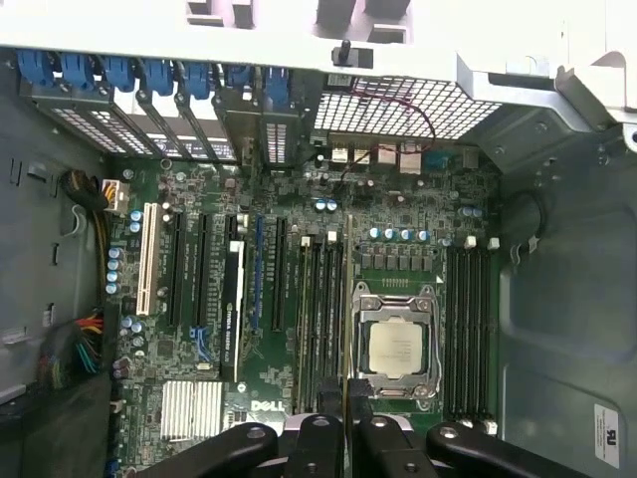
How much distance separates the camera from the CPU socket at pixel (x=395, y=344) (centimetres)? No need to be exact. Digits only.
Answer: 32
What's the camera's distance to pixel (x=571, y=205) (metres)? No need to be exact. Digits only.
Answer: 0.26
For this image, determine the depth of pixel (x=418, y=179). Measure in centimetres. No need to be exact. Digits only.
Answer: 34
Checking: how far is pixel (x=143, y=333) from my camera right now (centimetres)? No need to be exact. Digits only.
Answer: 31
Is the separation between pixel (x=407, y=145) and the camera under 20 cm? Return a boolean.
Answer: false
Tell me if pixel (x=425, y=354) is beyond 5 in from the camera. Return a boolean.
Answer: true
